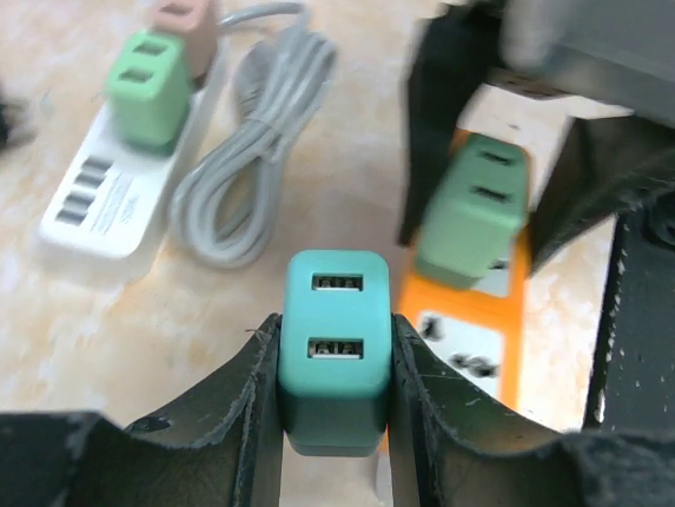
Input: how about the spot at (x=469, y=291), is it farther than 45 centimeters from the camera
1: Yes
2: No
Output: 2
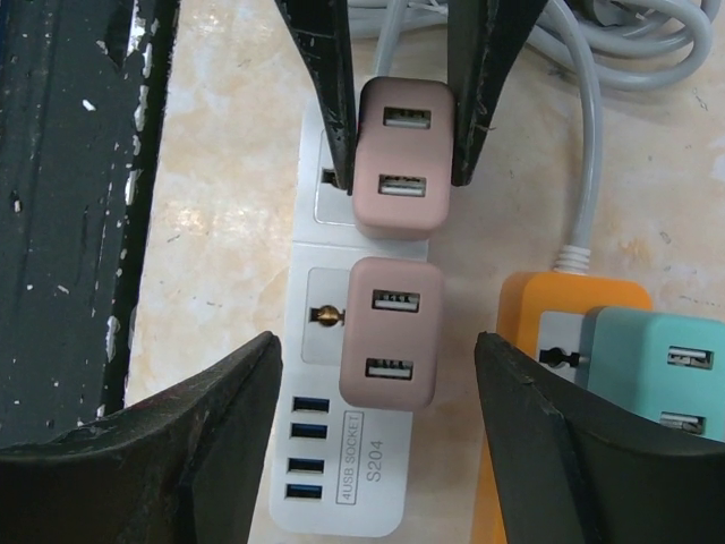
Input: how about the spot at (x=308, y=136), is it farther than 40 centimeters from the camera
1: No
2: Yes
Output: 1
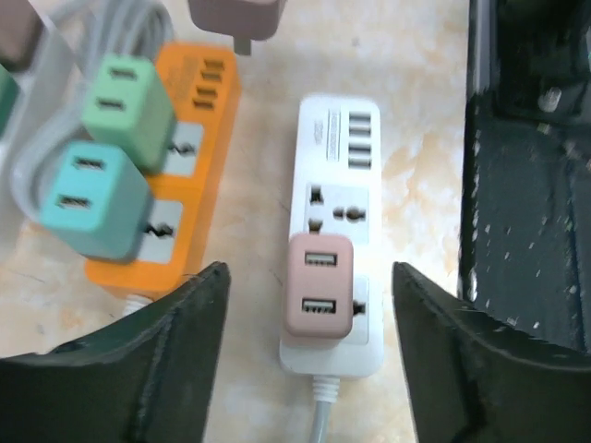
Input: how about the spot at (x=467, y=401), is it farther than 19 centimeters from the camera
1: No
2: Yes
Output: 1
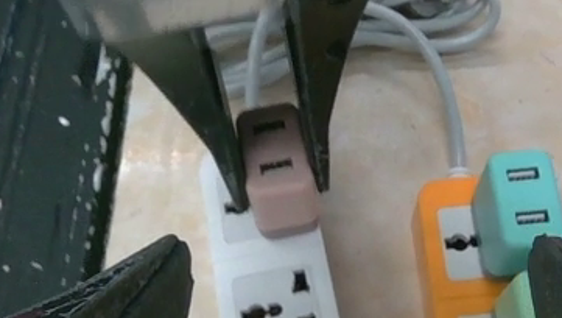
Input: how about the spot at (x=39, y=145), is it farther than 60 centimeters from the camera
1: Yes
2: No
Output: 2
